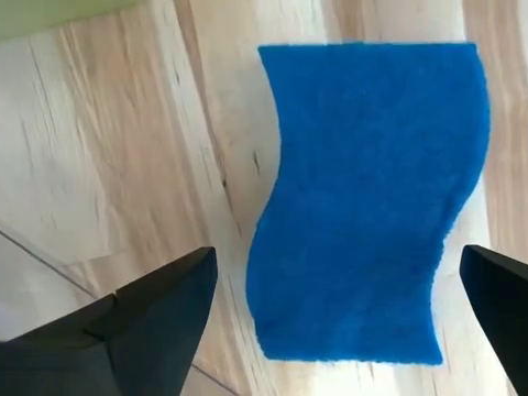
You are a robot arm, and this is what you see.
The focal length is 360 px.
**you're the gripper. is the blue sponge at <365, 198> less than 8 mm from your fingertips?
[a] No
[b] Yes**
a

